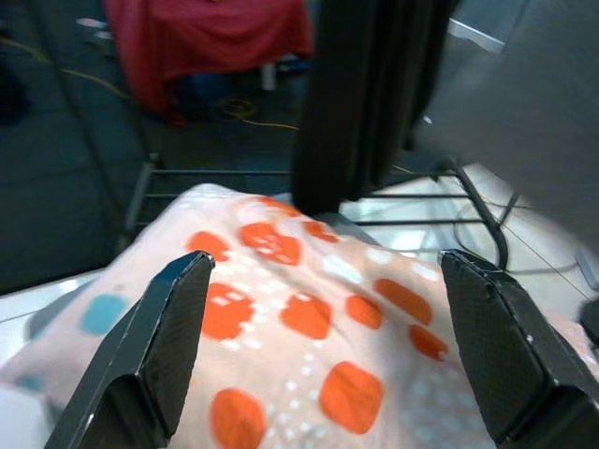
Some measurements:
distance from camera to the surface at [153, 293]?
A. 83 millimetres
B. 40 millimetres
A. 83 millimetres

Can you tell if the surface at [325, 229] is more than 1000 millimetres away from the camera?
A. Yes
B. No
B. No

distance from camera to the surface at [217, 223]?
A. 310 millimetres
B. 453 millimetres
B. 453 millimetres

